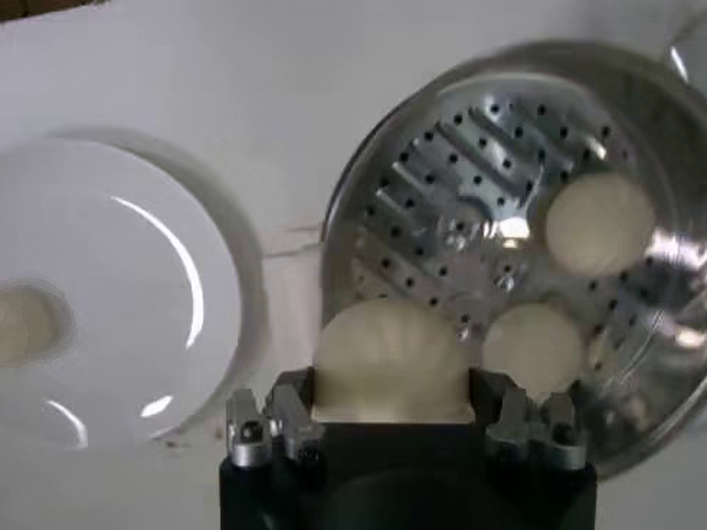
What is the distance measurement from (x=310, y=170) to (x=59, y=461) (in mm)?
427

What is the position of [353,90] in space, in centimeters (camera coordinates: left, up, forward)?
(0.0, 17.4, 47.1)

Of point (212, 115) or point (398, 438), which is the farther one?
point (212, 115)

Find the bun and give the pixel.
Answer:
[389,360]

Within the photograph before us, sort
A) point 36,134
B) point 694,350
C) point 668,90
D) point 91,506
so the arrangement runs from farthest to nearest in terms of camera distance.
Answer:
1. point 91,506
2. point 36,134
3. point 694,350
4. point 668,90

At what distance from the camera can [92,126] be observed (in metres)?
0.47

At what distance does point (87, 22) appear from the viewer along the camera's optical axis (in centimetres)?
44.8

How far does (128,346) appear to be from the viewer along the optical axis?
50.6 cm

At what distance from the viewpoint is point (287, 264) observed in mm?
304

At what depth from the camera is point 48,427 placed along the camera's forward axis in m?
0.52

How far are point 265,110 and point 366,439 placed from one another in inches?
15.37

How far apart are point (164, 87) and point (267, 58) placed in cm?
10.3

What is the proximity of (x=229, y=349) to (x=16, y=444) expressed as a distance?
263 millimetres

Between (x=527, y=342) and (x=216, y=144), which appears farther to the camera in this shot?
(x=216, y=144)

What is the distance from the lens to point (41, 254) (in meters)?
0.48

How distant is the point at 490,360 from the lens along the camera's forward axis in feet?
1.16

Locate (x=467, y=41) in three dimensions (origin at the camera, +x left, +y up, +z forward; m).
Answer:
(-0.114, 0.223, 0.466)

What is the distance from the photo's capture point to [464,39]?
465 millimetres
